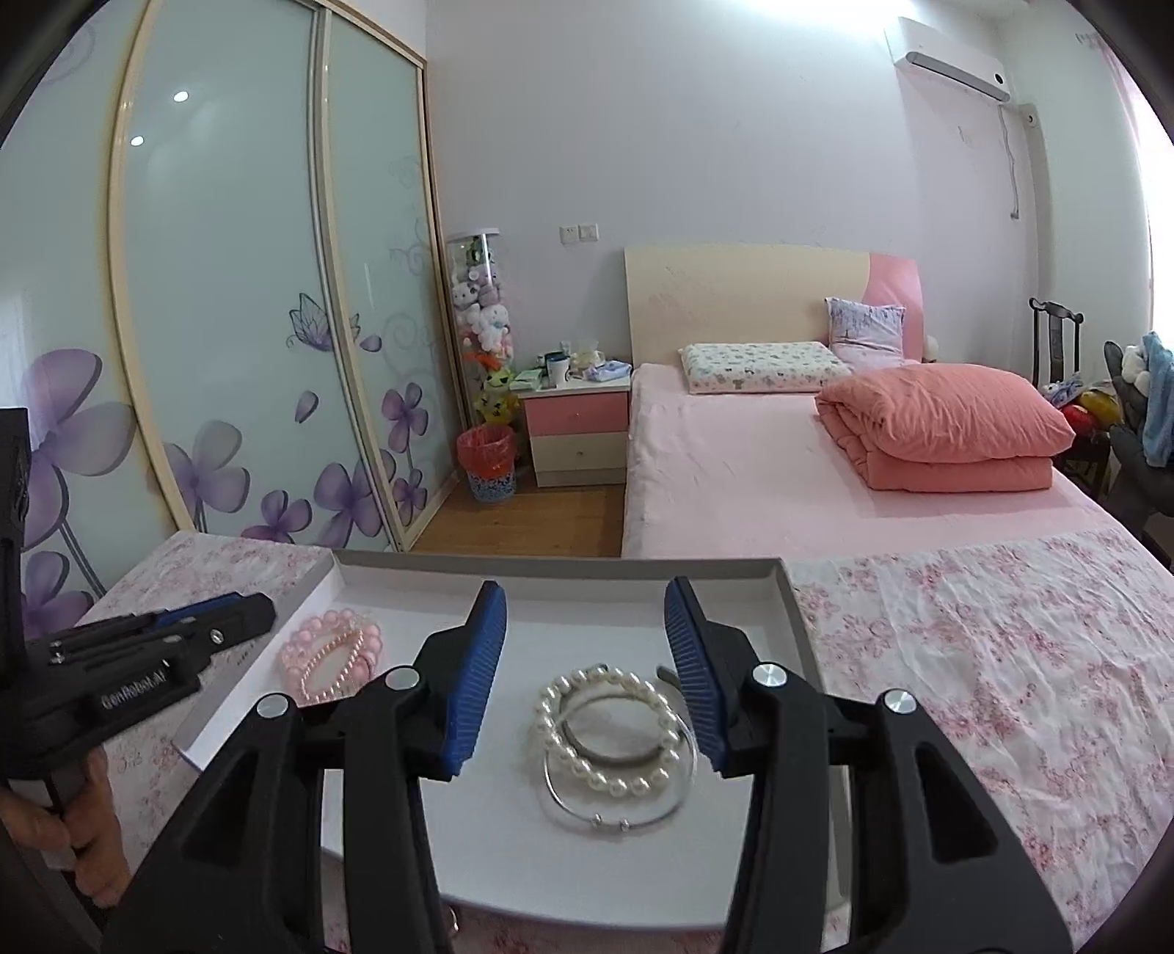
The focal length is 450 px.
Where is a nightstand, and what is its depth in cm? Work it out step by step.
Pixel: (577, 425)
Opposite edges: (573, 379), (579, 484)
Size in pixels = √((579 - 573)² + (484 - 379)²) = 105 px
Actual size ≈ 46.2 cm
Distance from the camera = focal length · actual size / size in pixels = 450 · 46.2 / 105 = 198.0 cm
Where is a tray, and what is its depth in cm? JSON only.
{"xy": [507, 853], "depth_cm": 14.1}
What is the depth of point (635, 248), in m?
1.827
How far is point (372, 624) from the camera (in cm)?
26.8
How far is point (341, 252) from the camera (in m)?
1.241
